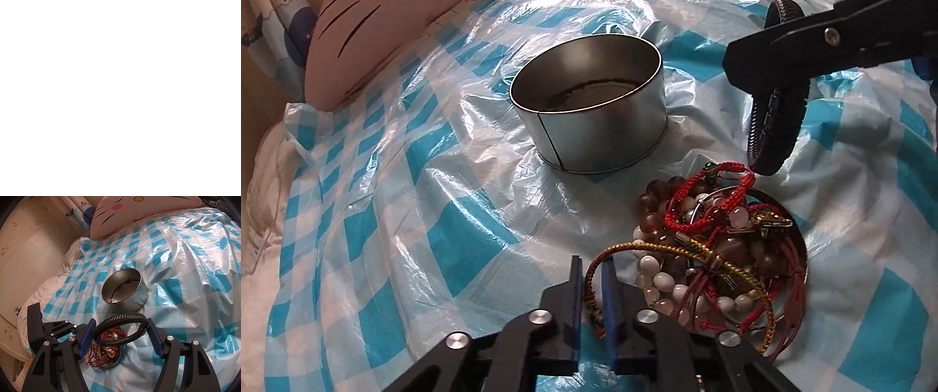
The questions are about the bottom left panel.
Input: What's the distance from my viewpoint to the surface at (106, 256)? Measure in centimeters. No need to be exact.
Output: approx. 49 cm
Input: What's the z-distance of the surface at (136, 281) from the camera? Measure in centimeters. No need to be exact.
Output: approx. 23 cm
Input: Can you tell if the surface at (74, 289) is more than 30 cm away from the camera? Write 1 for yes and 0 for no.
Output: 1
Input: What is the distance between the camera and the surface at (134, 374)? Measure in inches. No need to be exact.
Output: approx. 4 in
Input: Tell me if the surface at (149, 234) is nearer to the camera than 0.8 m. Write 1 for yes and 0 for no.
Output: 1
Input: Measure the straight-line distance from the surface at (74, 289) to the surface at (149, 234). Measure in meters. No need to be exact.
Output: approx. 0.44 m
